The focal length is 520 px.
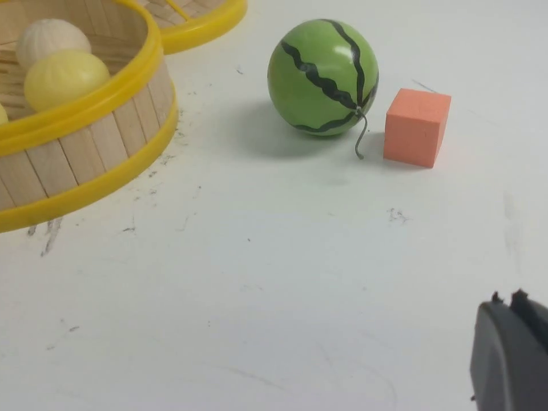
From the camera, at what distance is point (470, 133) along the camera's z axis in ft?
1.253

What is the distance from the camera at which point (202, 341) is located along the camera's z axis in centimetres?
26.4

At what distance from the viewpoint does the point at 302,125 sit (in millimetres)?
367

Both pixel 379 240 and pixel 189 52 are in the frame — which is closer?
pixel 379 240

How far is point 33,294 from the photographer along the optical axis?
0.293m

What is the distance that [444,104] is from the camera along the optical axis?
1.150ft

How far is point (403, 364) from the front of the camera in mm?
247

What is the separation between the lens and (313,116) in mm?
354

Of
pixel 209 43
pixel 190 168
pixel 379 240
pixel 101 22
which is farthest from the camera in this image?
pixel 209 43

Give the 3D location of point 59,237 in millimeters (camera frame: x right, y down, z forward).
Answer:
(-133, 20, 326)

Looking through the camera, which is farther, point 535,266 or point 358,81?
point 358,81

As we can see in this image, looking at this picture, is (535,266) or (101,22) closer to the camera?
(535,266)

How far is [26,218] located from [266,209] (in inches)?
5.89

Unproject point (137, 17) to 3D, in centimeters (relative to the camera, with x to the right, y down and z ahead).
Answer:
(-10.6, -14.6, 41.0)

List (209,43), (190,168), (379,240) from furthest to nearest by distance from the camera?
1. (209,43)
2. (190,168)
3. (379,240)

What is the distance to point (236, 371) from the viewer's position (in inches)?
9.86

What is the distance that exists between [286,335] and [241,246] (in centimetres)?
6.8

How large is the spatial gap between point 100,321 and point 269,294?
0.090m

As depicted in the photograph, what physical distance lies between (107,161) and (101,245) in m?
0.057

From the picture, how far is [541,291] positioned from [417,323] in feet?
0.236

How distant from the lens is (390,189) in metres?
0.342

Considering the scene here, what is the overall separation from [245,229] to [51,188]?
4.83 inches

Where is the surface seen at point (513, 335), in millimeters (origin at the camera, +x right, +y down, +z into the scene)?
(42, 23, 89)
